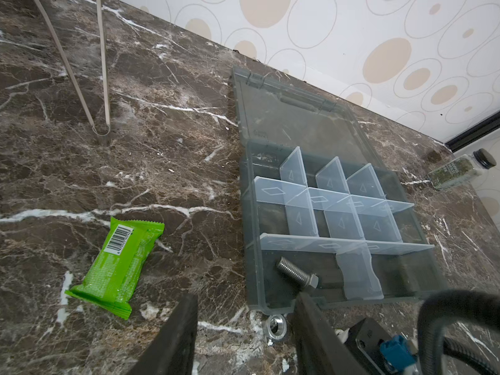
Q: So is the silver bolt at pixel <306, 279> left of the fingers, or right of them? Answer in JSON.
A: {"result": "right"}
Q: By how much should the gripper move forward to bring its tips level with the green packet at pixel <108, 285>? Measure in inches. Round it. Answer in JSON.
A: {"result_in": 3}
Q: How far must the jaws travel forward to reach the level of the silver bolt at pixel <306, 279>? Measure in inches. Round it. Answer in JSON.
A: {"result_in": 5}
Q: Is the target, the green packet at pixel <108, 285>, left or right of where the fingers are? Answer in JSON.
A: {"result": "left"}
